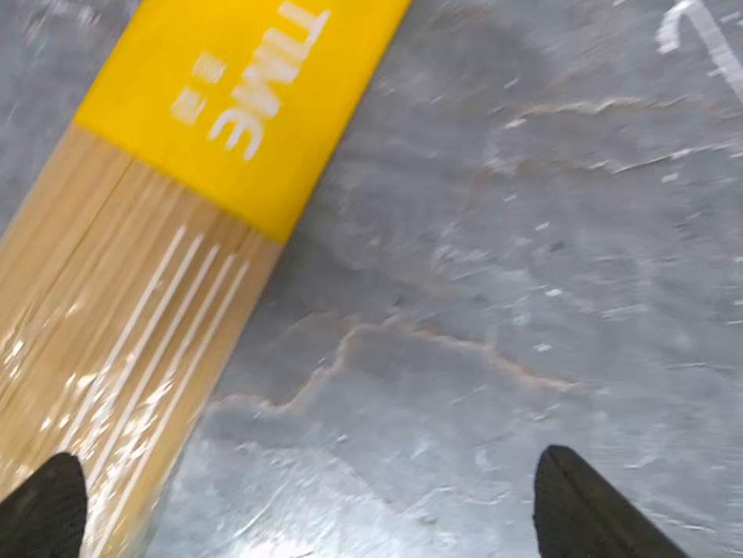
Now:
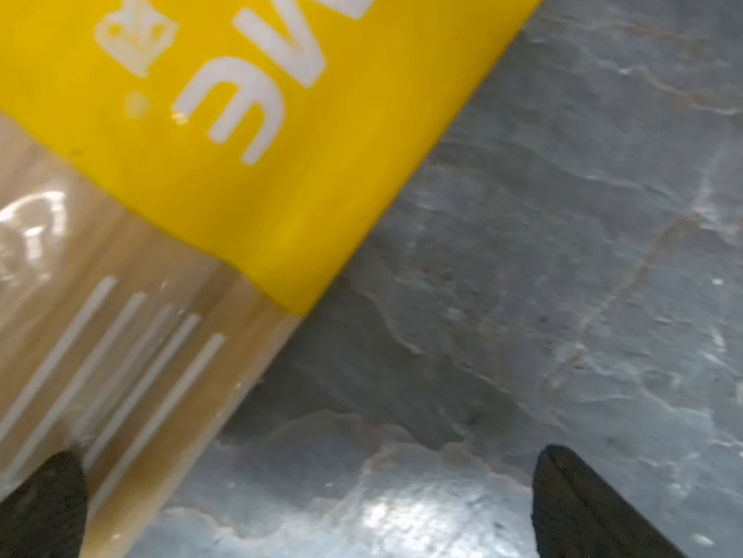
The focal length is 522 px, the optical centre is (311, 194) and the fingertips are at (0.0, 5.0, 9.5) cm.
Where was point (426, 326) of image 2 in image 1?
[360, 252]
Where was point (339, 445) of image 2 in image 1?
[324, 334]
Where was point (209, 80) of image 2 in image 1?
[222, 121]
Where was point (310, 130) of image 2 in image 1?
[276, 139]
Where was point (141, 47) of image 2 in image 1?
[190, 112]
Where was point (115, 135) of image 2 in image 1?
[180, 155]
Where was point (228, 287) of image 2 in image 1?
[246, 233]
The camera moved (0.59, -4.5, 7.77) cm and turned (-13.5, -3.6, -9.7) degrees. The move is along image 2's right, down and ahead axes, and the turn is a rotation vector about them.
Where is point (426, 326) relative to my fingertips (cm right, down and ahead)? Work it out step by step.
Match in image 1: (360, 252)
Lens distortion: small
Corrected for the turn = (360, 252) rotated by (13.5, 3.6, 9.7) degrees = (393, 139)
Disparity in y = 139 - 326 = -187 px
Pixels from centre = 139 - 194 = -55 px
Depth = (focal length × move down - pixels from centre × move ahead) / disparity = (522 × (-4.5) - (-55) × 7.77) / (-187) = (-2349 - (-427.35)) / (-187) = -1921.65 / (-187) = 10.3 cm
Right of the camera ≈ 2.3 cm
Down from the camera ≈ 2.4 cm
Offset = (right, down, depth) - fingertips = (2.3, 2.4, 10.3) - (0.0, 5.0, 9.5) = (2.3, -2.6, 0.8) cm
Between the fingers? no
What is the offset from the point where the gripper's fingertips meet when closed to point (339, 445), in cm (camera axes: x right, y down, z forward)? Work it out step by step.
Match in image 1: (324, 334)
Lens distortion: small
Corrected for the turn = (324, 334) rotated by (13.5, 3.6, 9.7) degrees = (343, 211)
Disparity in y = 211 - 445 = -234 px
Pixels from centre = 211 - 194 = 17 px
Depth = (focal length × move down - pixels from centre × move ahead) / disparity = (522 × (-4.5) - 17 × 7.77) / (-234) = (-2349 - 132.09) / (-234) = -2481.09 / (-234) = 10.6 cm
Right of the camera ≈ 0.6 cm
Down from the camera ≈ 4.8 cm
Offset = (right, down, depth) - fingertips = (0.6, 4.8, 10.6) - (0.0, 5.0, 9.5) = (0.6, -0.2, 1.1) cm
Between the fingers? maybe
